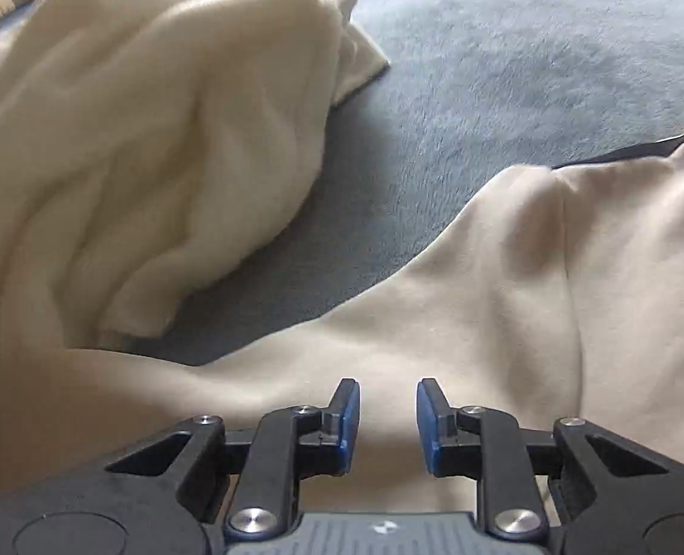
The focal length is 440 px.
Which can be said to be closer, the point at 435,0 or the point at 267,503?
the point at 267,503

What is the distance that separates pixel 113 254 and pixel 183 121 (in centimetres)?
9.6

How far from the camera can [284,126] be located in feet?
0.945

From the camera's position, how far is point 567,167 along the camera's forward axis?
22.4 cm

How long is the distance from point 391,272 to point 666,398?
0.512ft

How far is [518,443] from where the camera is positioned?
0.078 meters

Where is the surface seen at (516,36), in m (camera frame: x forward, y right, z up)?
(0.369, 0.163, 0.235)

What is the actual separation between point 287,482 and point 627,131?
30.7cm

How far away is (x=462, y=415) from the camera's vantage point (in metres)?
0.096

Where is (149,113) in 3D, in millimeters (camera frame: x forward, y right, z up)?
(255, -123, 103)

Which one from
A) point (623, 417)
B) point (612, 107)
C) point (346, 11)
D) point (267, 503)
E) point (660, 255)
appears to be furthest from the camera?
point (346, 11)

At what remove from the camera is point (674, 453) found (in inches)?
5.35

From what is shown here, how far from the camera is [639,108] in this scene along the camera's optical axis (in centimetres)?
26.4

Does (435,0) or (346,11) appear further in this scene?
(435,0)

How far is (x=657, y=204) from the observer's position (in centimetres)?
20.5

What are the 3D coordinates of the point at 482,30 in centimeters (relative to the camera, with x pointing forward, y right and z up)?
(39.2, 13.6, 25.2)

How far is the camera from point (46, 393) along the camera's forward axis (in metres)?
0.209

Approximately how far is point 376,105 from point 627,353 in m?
0.276

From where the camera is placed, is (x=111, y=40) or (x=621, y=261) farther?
(x=111, y=40)

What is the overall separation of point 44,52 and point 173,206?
14.1 centimetres

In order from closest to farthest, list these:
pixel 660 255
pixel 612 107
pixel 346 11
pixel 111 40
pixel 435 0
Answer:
pixel 660 255 → pixel 111 40 → pixel 612 107 → pixel 346 11 → pixel 435 0

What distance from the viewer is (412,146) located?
30.6 cm

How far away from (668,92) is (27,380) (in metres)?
0.490
